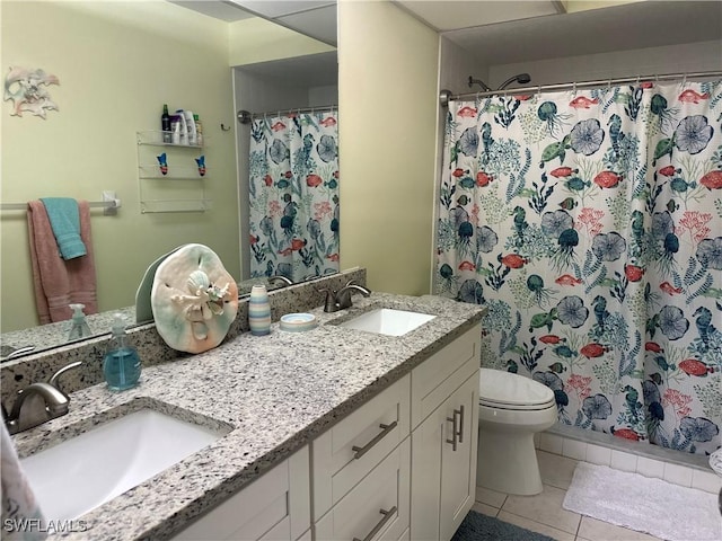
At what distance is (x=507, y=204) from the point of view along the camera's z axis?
260cm

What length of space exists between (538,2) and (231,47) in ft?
4.45

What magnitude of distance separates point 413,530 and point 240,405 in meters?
0.79

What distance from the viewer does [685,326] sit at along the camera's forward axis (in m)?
2.35

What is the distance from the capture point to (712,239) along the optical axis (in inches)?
88.1

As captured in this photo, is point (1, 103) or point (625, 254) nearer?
point (1, 103)

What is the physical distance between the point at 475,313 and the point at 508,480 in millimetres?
895

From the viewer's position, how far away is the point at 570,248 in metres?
2.49

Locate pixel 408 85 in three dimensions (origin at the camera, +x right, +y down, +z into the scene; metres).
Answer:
(0.22, -0.86, 2.40)

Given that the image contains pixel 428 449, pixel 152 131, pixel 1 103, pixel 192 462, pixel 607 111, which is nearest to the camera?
pixel 192 462

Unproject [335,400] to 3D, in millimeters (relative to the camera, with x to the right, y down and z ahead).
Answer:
(-54, 276, 1096)

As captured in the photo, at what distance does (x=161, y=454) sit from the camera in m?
1.09

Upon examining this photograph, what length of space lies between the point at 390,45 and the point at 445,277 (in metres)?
1.20

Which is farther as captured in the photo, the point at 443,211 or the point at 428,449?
the point at 443,211

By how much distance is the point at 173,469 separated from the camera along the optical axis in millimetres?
834

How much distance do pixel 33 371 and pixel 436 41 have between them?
7.50 ft

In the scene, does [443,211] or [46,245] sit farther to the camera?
[443,211]

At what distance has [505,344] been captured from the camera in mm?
2730

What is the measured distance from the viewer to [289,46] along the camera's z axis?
1743 mm

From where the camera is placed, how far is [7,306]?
1.06 meters

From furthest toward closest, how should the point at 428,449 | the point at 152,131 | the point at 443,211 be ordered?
the point at 443,211 > the point at 428,449 > the point at 152,131

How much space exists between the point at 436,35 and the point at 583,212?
1.13m

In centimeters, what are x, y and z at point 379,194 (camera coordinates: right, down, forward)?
(8, -33, 225)
